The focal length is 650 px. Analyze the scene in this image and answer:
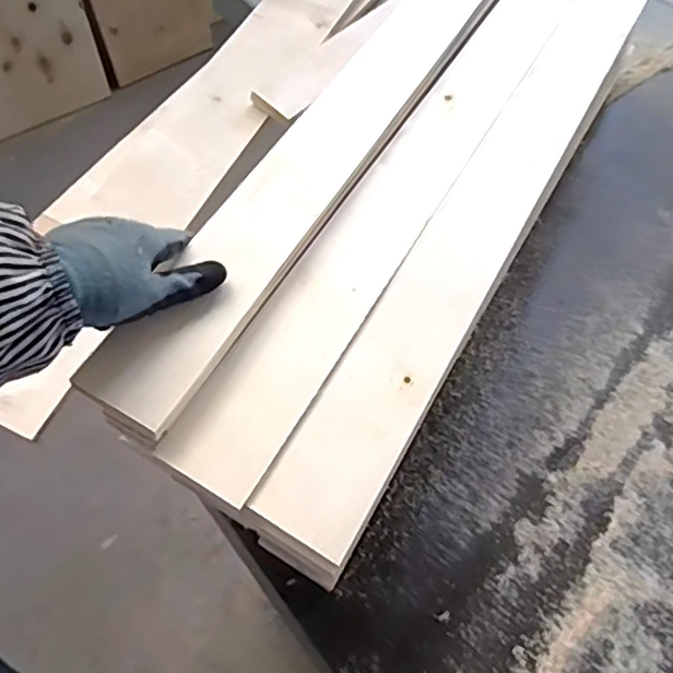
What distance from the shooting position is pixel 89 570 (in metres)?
1.147

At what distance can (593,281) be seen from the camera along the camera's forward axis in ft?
2.328

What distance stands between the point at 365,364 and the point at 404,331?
42mm

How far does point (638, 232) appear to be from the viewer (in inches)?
29.45

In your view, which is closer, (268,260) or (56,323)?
(56,323)

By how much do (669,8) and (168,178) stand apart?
74.6 centimetres

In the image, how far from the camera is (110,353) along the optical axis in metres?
0.429

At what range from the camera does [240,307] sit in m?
0.463

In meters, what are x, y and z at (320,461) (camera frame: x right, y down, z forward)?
(-0.012, 0.084, 0.442)

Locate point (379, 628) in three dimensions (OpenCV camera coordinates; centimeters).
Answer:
(3.2, 22.6, 51.8)

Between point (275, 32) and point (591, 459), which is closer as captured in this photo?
point (591, 459)

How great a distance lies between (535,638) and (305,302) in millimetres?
320

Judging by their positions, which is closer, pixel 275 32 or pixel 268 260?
pixel 268 260

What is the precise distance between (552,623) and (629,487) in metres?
0.145

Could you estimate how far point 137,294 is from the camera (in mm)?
414

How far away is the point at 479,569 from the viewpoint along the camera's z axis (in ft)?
1.808

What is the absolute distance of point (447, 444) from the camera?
60.3 centimetres

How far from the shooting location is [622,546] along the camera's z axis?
58.2cm

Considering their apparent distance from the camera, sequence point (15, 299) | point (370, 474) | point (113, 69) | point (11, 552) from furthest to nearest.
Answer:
1. point (113, 69)
2. point (11, 552)
3. point (370, 474)
4. point (15, 299)

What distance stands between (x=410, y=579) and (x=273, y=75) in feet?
1.835

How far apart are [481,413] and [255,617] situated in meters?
0.730

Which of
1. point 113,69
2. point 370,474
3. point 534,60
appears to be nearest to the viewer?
point 370,474

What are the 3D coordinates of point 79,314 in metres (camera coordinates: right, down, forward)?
(-0.155, -0.014, 0.379)
